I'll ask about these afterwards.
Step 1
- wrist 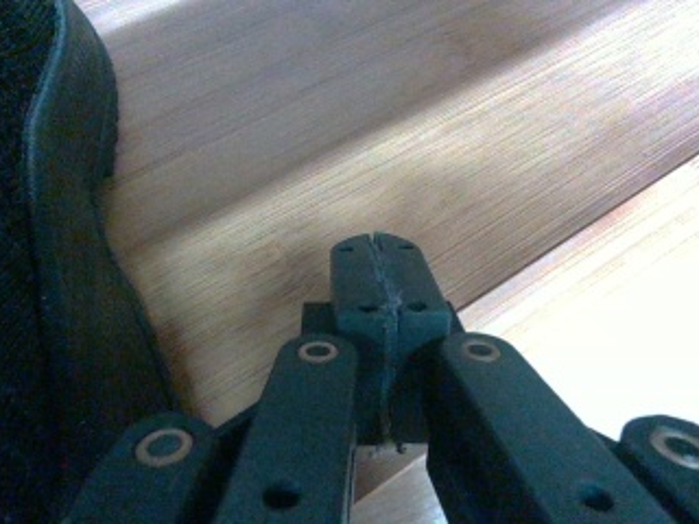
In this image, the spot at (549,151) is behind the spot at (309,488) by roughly 93 mm.
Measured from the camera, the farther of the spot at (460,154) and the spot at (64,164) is the spot at (460,154).
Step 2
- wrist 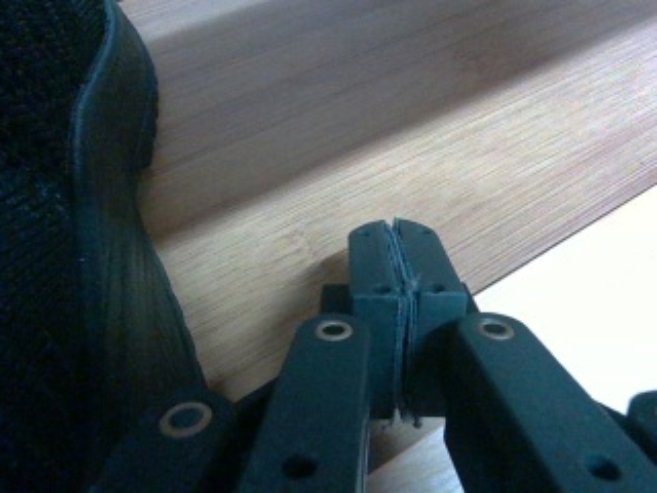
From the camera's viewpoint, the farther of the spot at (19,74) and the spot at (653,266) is the spot at (653,266).
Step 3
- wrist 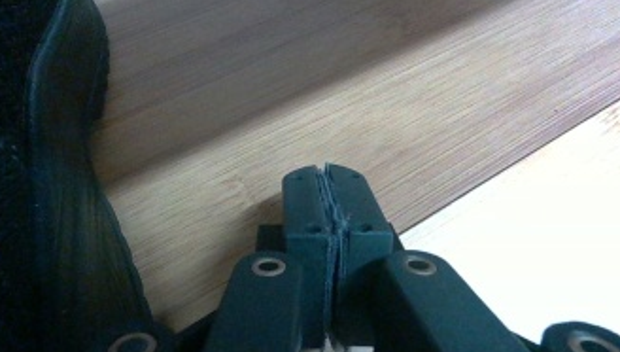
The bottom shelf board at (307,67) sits 155 mm from the camera.
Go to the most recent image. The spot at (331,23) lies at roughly 169 mm from the camera.
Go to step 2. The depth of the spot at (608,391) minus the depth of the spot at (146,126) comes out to -55 mm.
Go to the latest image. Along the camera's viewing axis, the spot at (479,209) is 122 mm out.
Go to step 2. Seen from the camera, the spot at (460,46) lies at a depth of 170 mm.
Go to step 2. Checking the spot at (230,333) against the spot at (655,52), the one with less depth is the spot at (230,333).
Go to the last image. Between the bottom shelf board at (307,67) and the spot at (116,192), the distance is 81 mm.
